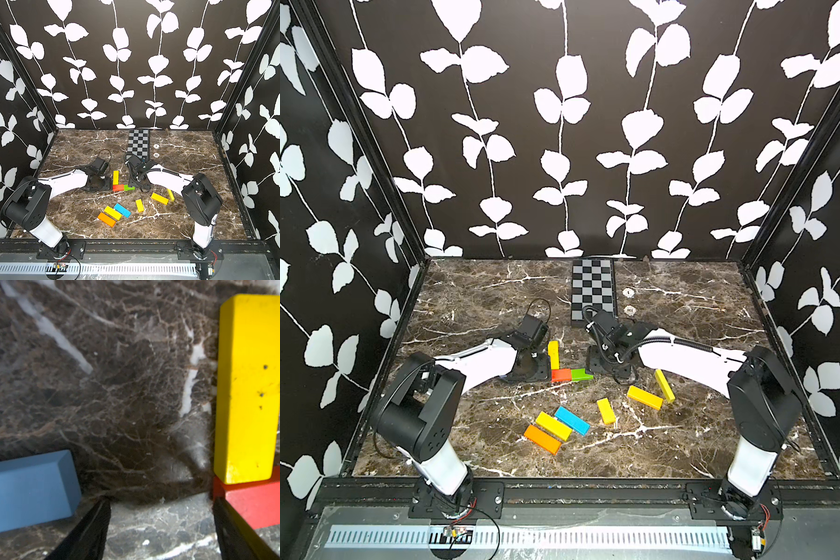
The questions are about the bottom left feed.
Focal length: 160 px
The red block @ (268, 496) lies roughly 65 millimetres from the fingertips.
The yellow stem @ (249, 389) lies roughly 79 millimetres from the fingertips.
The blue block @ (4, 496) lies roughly 76 millimetres from the fingertips.
